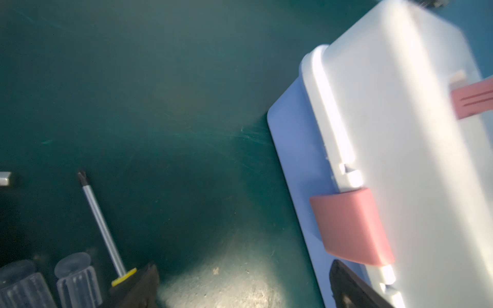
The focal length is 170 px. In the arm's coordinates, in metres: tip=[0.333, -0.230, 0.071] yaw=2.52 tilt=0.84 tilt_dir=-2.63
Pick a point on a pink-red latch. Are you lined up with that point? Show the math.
Pink-red latch: pixel (349, 227)
Spot straight below the gripper: (212, 247)
Gap right in the image ≈ 0.069 m
Gap up in the image ≈ 0.016 m
Image right, in the arm's axes = (cos(yaw), sin(yaw)) = (cos(2.52), sin(2.52)) = (-0.813, 0.582)
Image up, in the arm's axes = (-sin(yaw), cos(yaw)) = (-0.582, -0.813)
Move = gap right * image right + gap up * image up = 0.069 * (-0.813, 0.582) + 0.016 * (-0.582, -0.813) = (-0.065, 0.027) m
Goal = tip + move = (0.333, -0.230) + (-0.065, 0.027) = (0.268, -0.203) m
Length of the move = sqrt((-0.065)^2 + 0.027^2) = 0.070 m
Lined up (within 0.02 m)? 0.070 >= 0.02, so no
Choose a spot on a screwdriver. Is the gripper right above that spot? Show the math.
Screwdriver: pixel (101, 227)
Spot straight below the gripper: (212, 247)
Gap right in the image ≈ -0.077 m
Gap up in the image ≈ 0.018 m
Image right, in the arm's axes = (cos(yaw), sin(yaw)) = (cos(2.52), sin(2.52)) = (-0.813, 0.582)
Image up, in the arm's axes = (-sin(yaw), cos(yaw)) = (-0.582, -0.813)
Move = gap right * image right + gap up * image up = -0.077 * (-0.813, 0.582) + 0.018 * (-0.582, -0.813) = (0.052, -0.059) m
Goal = tip + move = (0.333, -0.230) + (0.052, -0.059) = (0.385, -0.289) m
Length of the move = sqrt(0.052^2 + (-0.059)^2) = 0.079 m
Lined up (within 0.02 m)? 0.079 >= 0.02, so no
